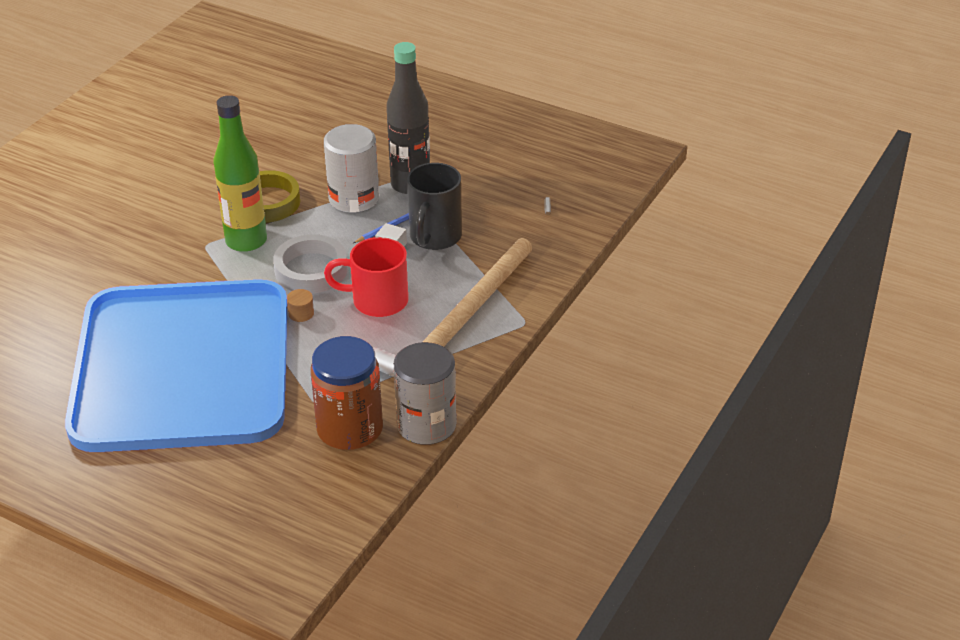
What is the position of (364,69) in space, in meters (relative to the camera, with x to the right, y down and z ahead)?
(-0.190, -0.411, 2.562)

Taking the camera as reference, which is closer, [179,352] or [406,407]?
[406,407]

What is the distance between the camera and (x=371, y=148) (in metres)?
2.21

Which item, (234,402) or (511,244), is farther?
(511,244)

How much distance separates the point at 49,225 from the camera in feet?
7.39

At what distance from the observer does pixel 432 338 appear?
79.64 inches

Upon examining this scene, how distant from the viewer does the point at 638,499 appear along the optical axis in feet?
9.12

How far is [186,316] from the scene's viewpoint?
2093mm

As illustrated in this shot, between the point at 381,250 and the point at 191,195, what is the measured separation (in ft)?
1.19

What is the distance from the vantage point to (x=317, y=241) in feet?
7.16

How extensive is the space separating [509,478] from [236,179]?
0.93 m

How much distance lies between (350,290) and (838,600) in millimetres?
1051

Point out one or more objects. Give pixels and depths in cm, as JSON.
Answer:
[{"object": "mug", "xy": [434, 205], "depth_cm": 215.1}, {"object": "bottle", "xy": [406, 119], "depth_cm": 221.5}]

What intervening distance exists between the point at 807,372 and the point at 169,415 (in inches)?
32.92

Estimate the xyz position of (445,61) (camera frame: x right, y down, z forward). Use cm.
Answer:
(-8.6, -64.3, 388.4)

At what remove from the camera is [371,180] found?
7.357 ft

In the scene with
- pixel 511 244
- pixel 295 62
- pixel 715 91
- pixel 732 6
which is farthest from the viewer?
pixel 732 6

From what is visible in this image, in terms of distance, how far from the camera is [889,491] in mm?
2789
